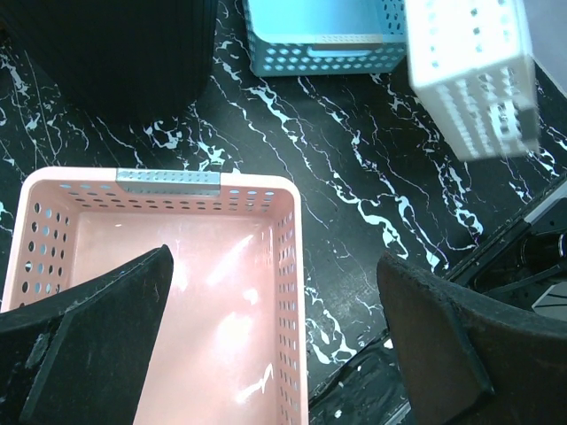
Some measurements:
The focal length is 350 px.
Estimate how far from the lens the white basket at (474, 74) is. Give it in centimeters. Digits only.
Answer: 26.6
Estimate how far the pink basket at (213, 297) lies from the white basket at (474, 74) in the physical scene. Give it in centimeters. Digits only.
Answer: 29.5
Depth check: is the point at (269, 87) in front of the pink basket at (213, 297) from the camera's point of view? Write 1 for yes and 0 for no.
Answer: 0
